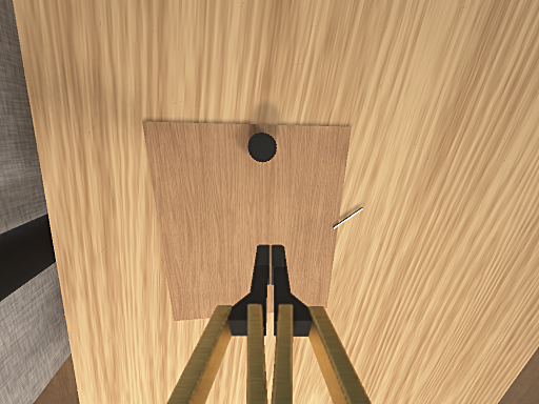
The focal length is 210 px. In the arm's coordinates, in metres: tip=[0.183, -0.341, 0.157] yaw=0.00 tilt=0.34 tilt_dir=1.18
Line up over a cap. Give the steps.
Cap: at (262, 146)
Spot straight below the gripper: (255, 190)
Offset right in the picture ≈ 0.007 m
Offset up in the picture ≈ 0.058 m
Picture right, in the arm's axes = (cos(yaw), sin(yaw)) = (cos(0.00), sin(0.00)) = (1.000, 0.000)
Picture up, in the arm's axes = (-sin(yaw), cos(yaw)) = (0.000, 1.000)
Move = offset right · picture right + offset up · picture up = 0.007 · (1.000, 0.000) + 0.058 · (0.000, 1.000) = (0.007, 0.058) m
Target = tip + move = (0.183, -0.341) + (0.007, 0.058) = (0.190, -0.283) m
Distance to move = √(0.007² + 0.058²) = 0.058 m
Lined up to begin with (within 0.02 m)? 0.058 ≥ 0.02, so no
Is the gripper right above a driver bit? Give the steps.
Driver bit: at (347, 218)
Spot straight below the gripper: (255, 190)
Offset right in the picture ≈ 0.134 m
Offset up in the picture ≈ -0.045 m
Picture right, in the arm's axes = (cos(yaw), sin(yaw)) = (cos(0.00), sin(0.00)) = (1.000, 0.000)
Picture up, in the arm's axes = (-sin(yaw), cos(yaw)) = (0.000, 1.000)
Move = offset right · picture right + offset up · picture up = 0.134 · (1.000, 0.000) + (-0.045) · (0.000, 1.000) = (0.134, -0.045) m
Target = tip + move = (0.183, -0.341) + (0.134, -0.045) = (0.317, -0.386) m
Distance to move = √(0.134² + (-0.045)²) = 0.141 m
Lined up (within 0.02 m)? 0.141 ≥ 0.02, so no
